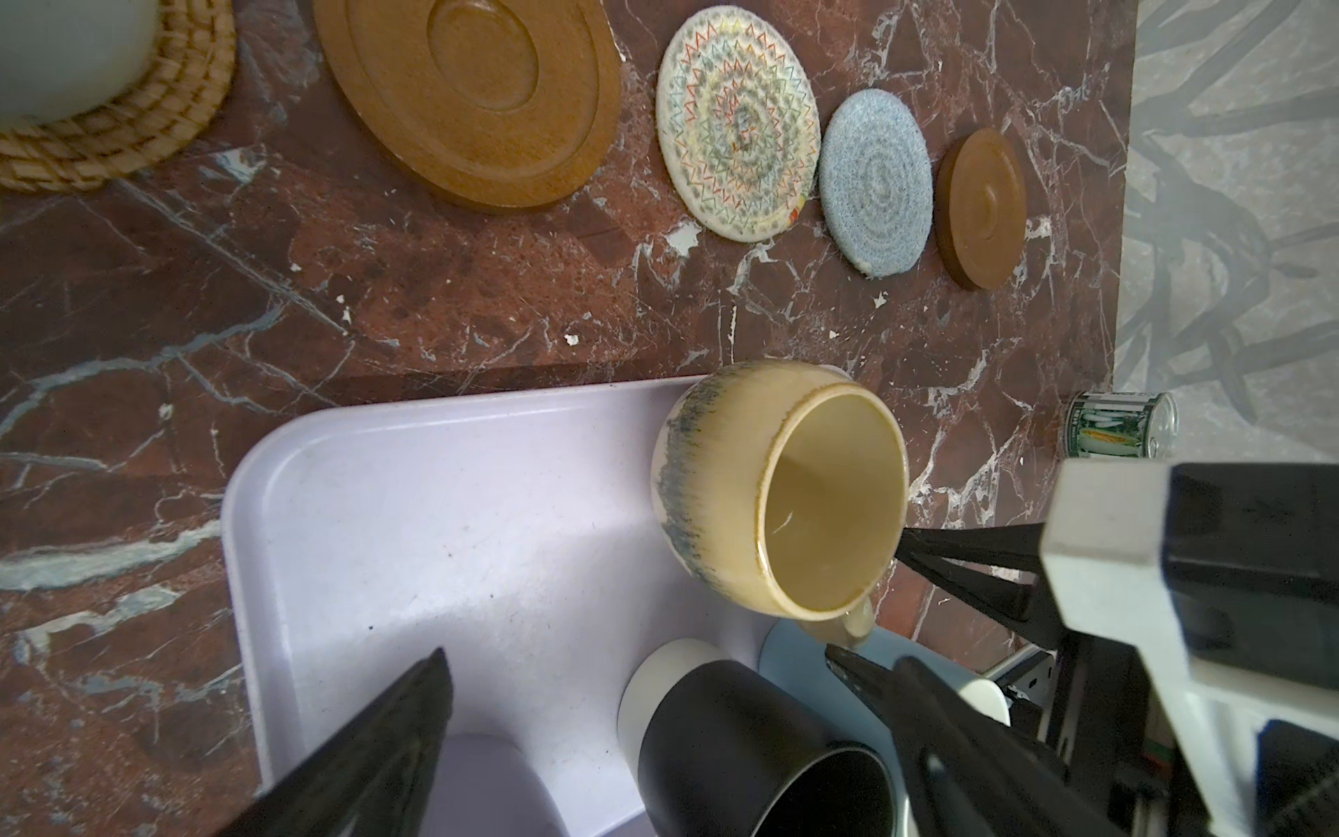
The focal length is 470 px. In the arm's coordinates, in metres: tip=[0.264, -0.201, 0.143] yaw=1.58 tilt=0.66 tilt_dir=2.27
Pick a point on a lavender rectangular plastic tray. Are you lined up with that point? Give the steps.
Lavender rectangular plastic tray: at (436, 508)
Where the gripper would land if lowered straight down: (514, 523)
Error right in the image ≈ -0.031 m
Error up in the image ≈ 0.010 m
Image right, in the arm's axes = (cos(yaw), sin(yaw)) = (cos(1.58), sin(1.58)) = (-0.009, 1.000)
Image up, in the arm's axes = (-sin(yaw), cos(yaw)) = (-1.000, -0.009)
Move = error right * image right + error up * image up = -0.031 * (-0.009, 1.000) + 0.010 * (-1.000, -0.009) = (-0.010, -0.031) m
New position = tip + move = (0.264, -0.201) + (-0.010, -0.031) = (0.254, -0.232) m
Distance to move = sqrt((-0.010)^2 + (-0.031)^2) = 0.033 m
Lined up (within 0.02 m)? 0.033 >= 0.02, so no
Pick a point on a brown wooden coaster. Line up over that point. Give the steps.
Brown wooden coaster: at (471, 95)
Where the gripper would land if lowered straight down: (514, 523)
Error right in the image ≈ -0.014 m
Error up in the image ≈ 0.161 m
Image right, in the arm's axes = (cos(yaw), sin(yaw)) = (cos(1.58), sin(1.58)) = (-0.009, 1.000)
Image up, in the arm's axes = (-sin(yaw), cos(yaw)) = (-1.000, -0.009)
Move = error right * image right + error up * image up = -0.014 * (-0.009, 1.000) + 0.161 * (-1.000, -0.009) = (-0.161, -0.015) m
New position = tip + move = (0.264, -0.201) + (-0.161, -0.015) = (0.103, -0.216) m
Distance to move = sqrt((-0.161)^2 + (-0.015)^2) = 0.162 m
Lined up before moving (within 0.02 m)? 0.162 >= 0.02, so no
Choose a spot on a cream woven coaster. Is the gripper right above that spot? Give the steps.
Cream woven coaster: at (737, 123)
Where the gripper would land if lowered straight down: (514, 523)
Error right in the image ≈ 0.115 m
Error up in the image ≈ 0.182 m
Image right, in the arm's axes = (cos(yaw), sin(yaw)) = (cos(1.58), sin(1.58)) = (-0.009, 1.000)
Image up, in the arm's axes = (-sin(yaw), cos(yaw)) = (-1.000, -0.009)
Move = error right * image right + error up * image up = 0.115 * (-0.009, 1.000) + 0.182 * (-1.000, -0.009) = (-0.183, 0.113) m
New position = tip + move = (0.264, -0.201) + (-0.183, 0.113) = (0.081, -0.088) m
Distance to move = sqrt((-0.183)^2 + 0.113^2) = 0.215 m
Lined up (within 0.02 m)? 0.215 >= 0.02, so no
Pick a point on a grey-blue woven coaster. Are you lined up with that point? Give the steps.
Grey-blue woven coaster: at (877, 181)
Where the gripper would land if lowered straight down: (514, 523)
Error right in the image ≈ 0.228 m
Error up in the image ≈ 0.176 m
Image right, in the arm's axes = (cos(yaw), sin(yaw)) = (cos(1.58), sin(1.58)) = (-0.009, 1.000)
Image up, in the arm's axes = (-sin(yaw), cos(yaw)) = (-1.000, -0.009)
Move = error right * image right + error up * image up = 0.228 * (-0.009, 1.000) + 0.176 * (-1.000, -0.009) = (-0.178, 0.226) m
New position = tip + move = (0.264, -0.201) + (-0.178, 0.226) = (0.086, 0.025) m
Distance to move = sqrt((-0.178)^2 + 0.226^2) = 0.288 m
Lined up (within 0.02 m)? 0.288 >= 0.02, so no
